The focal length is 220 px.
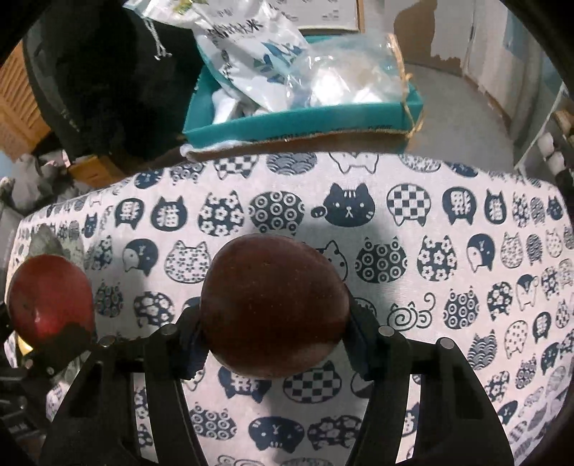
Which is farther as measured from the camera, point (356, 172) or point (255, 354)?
point (356, 172)

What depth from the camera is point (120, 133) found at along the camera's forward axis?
35.9 centimetres

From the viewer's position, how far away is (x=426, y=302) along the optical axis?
134 mm

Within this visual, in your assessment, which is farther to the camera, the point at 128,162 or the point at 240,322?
the point at 128,162

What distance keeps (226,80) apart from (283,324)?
0.361 meters

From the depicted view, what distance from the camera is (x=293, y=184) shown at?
0.165 meters

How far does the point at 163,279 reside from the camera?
16.3 cm

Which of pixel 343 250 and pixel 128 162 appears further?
pixel 128 162

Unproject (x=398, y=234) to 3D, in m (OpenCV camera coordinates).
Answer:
(0.092, 0.002, 0.151)

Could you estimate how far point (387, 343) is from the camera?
0.213ft

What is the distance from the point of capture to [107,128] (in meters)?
0.325

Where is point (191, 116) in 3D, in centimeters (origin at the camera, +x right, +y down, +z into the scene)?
(-13.0, -17.4, 28.2)

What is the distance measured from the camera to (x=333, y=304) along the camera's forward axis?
0.260 feet

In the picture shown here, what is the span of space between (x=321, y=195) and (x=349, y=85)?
0.711 ft

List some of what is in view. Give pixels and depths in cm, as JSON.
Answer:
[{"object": "darker apple", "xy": [273, 304], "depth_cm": 7.2}]

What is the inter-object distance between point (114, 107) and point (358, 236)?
19.81 inches

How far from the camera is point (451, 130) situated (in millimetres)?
628

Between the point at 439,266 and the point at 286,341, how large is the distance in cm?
14.2
